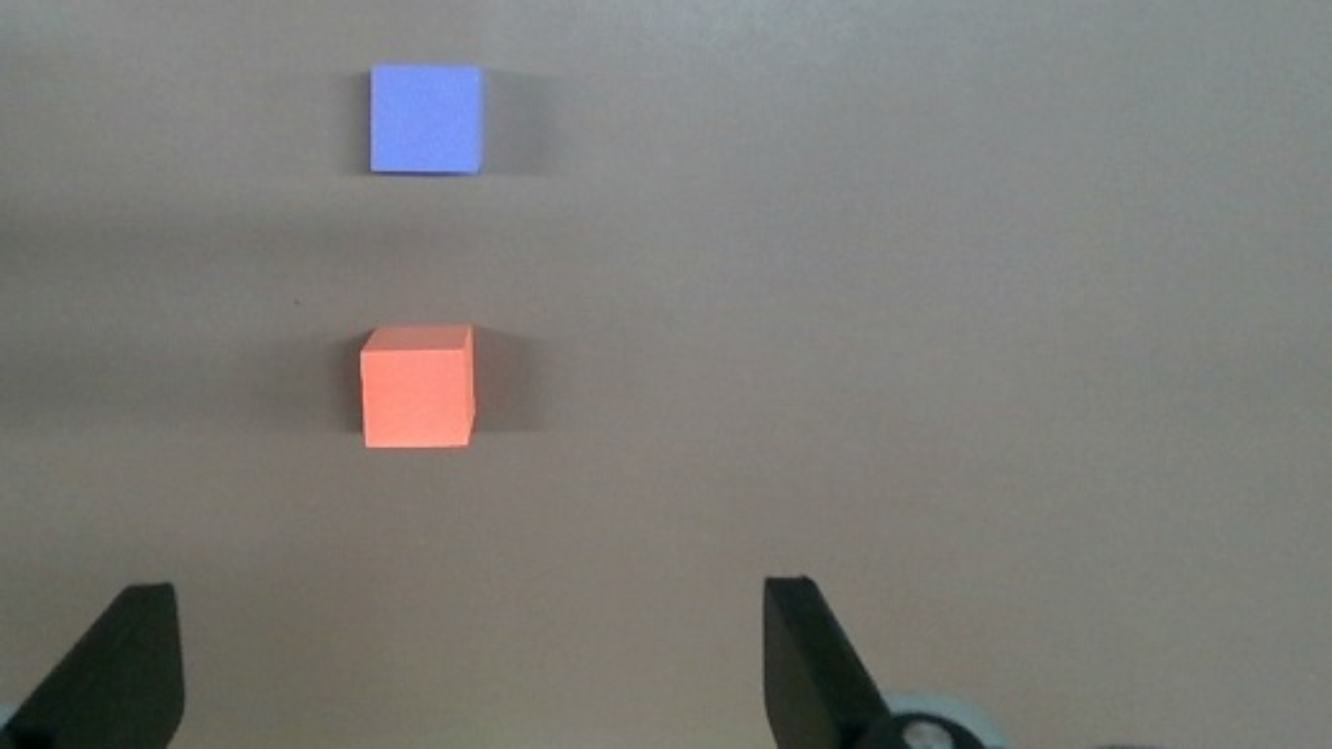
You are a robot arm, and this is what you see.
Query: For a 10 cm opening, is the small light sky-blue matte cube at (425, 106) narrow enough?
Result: yes
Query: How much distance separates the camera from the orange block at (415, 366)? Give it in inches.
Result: approx. 23.0 in
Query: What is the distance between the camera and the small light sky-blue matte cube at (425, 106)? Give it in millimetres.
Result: approx. 557 mm
